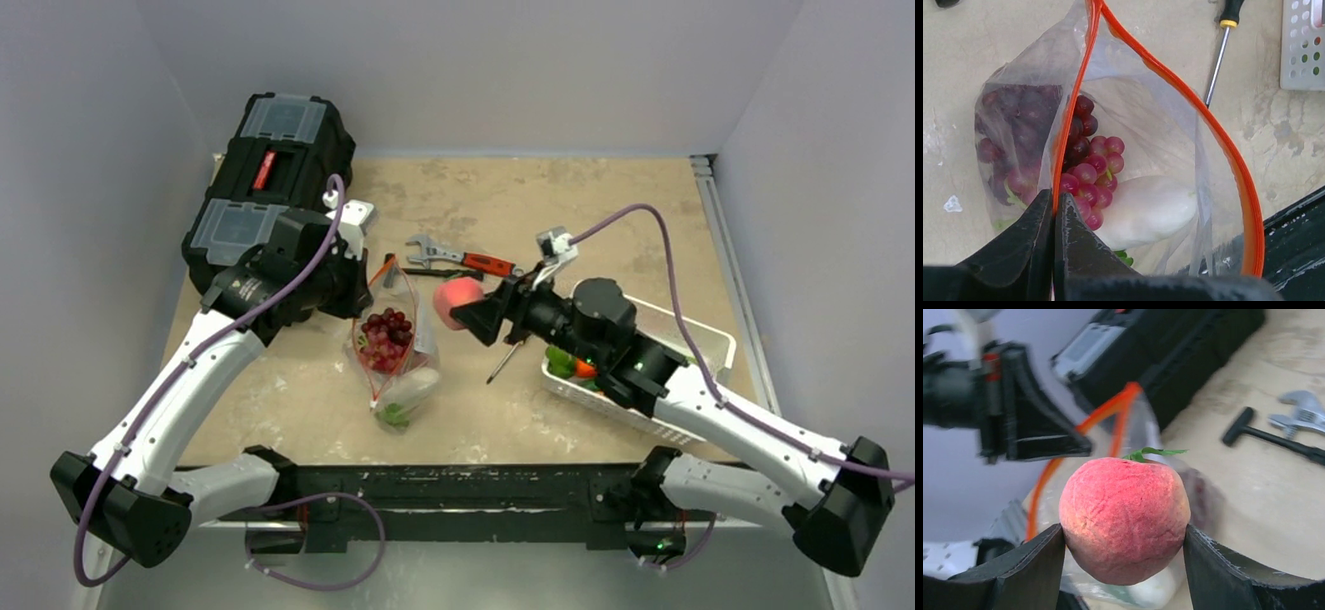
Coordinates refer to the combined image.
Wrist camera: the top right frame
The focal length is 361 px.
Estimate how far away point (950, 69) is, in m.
0.339
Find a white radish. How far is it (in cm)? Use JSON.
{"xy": [1146, 211], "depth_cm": 28.4}
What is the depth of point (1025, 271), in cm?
7.0
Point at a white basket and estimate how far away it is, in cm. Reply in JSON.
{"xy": [1306, 44], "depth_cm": 37.3}
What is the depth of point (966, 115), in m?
0.345
